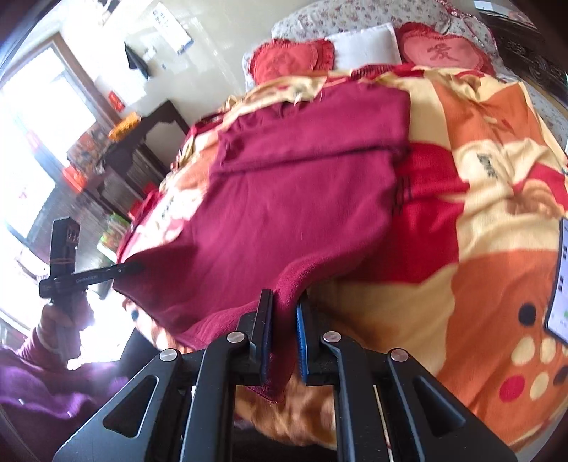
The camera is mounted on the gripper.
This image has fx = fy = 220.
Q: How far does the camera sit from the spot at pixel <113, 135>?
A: Roughly 116.5 centimetres
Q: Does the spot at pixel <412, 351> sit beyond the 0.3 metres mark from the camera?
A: No
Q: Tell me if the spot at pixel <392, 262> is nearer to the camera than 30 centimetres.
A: Yes
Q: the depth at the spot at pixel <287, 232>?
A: Roughly 26.7 centimetres
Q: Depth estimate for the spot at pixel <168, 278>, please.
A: Roughly 28.1 centimetres
